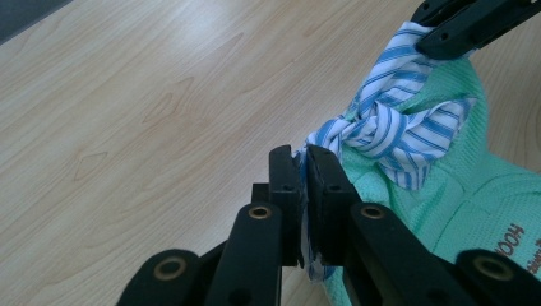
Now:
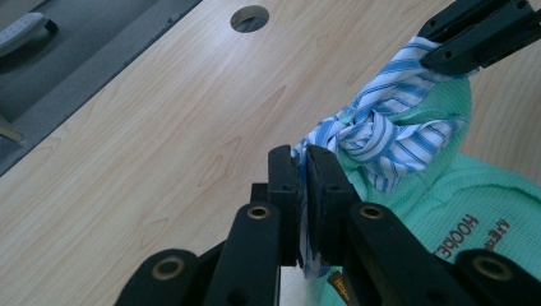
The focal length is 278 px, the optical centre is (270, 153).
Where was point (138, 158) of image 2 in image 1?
[78, 93]
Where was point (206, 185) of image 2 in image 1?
[152, 121]
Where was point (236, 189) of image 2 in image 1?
[184, 125]
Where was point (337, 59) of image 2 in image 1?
[296, 12]
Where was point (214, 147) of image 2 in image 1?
[165, 85]
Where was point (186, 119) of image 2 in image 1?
[136, 57]
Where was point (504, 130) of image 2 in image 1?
hidden
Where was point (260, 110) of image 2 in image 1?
[216, 53]
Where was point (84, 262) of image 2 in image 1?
[4, 194]
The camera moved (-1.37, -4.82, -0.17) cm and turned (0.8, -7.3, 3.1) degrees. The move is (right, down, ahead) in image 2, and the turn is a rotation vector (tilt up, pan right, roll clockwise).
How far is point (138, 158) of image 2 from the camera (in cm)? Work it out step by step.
Same point in image 1: (78, 93)
Lens distortion: small
Corrected for the turn = (78, 93) rotated by (-0.8, 7.3, -3.1) degrees = (124, 110)
Disparity in y = 110 - 158 = -48 px
Pixels from centre = 110 - 153 = -43 px
Depth = (focal length * move down - pixels from centre * move ahead) / disparity = (278 * (-4.82) - (-43) * (-0.17)) / (-48) = (-1339.96 - 7.31) / (-48) = -1347.27 / (-48) = 28.1 cm
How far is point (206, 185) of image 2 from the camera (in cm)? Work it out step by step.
Same point in image 1: (152, 121)
Lens distortion: small
Corrected for the turn = (152, 121) rotated by (-0.8, 7.3, -3.1) degrees = (191, 131)
Disparity in y = 131 - 185 = -54 px
Pixels from centre = 131 - 153 = -22 px
Depth = (focal length * move down - pixels from centre * move ahead) / disparity = (278 * (-4.82) - (-22) * (-0.17)) / (-54) = (-1339.96 - 3.74) / (-54) = -1343.7 / (-54) = 24.9 cm
